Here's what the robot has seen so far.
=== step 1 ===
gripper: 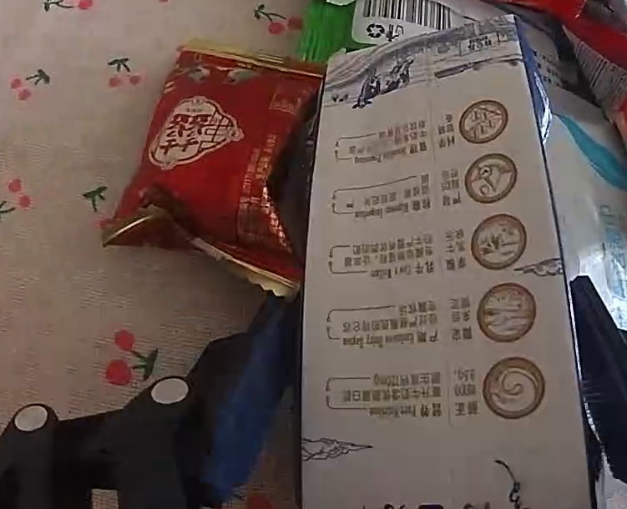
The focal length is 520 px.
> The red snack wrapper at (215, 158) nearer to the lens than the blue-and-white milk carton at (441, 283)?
Nope.
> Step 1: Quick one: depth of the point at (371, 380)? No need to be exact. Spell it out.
Ten centimetres.
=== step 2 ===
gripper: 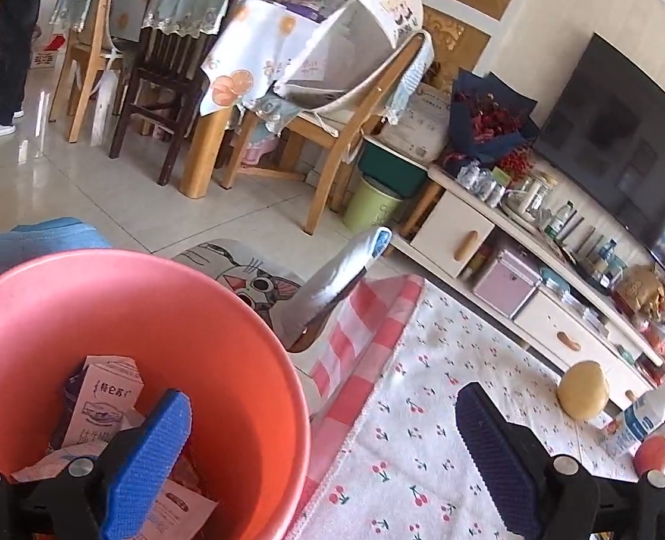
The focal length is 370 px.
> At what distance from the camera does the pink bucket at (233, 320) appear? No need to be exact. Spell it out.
Twenty-three centimetres.
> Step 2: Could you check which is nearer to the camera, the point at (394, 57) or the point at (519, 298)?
The point at (394, 57).
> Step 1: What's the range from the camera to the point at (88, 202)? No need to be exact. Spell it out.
Thirteen centimetres.
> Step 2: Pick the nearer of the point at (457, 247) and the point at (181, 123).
The point at (181, 123).
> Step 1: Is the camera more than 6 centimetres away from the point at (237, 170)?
Yep.
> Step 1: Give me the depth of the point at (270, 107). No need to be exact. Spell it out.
Thirteen centimetres.
